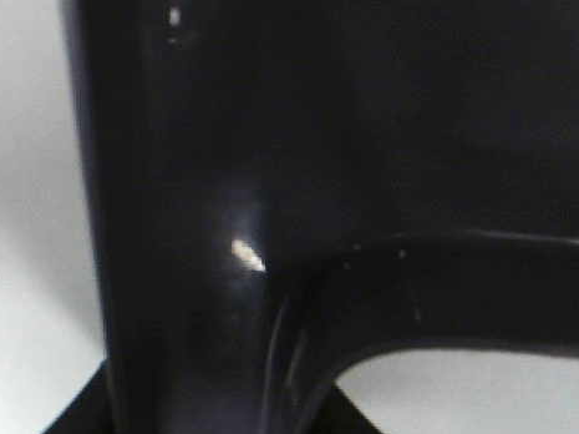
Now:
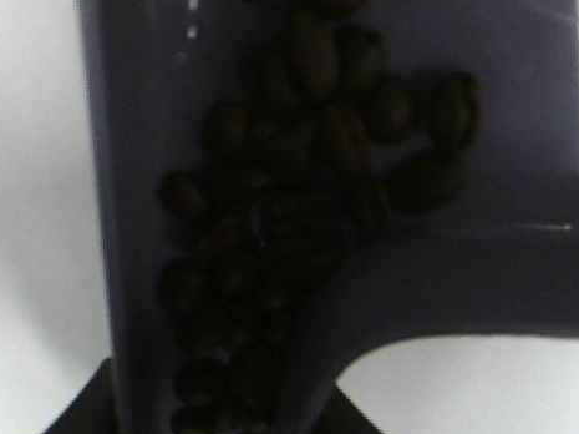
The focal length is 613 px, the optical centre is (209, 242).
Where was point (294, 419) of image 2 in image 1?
on the gripper
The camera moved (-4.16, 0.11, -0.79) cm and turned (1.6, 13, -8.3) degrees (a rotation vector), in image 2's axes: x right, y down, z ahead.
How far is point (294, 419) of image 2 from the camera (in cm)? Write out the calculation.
Match in image 1: it moves with the camera, so can't triangulate
Depth ~ 10.7 cm
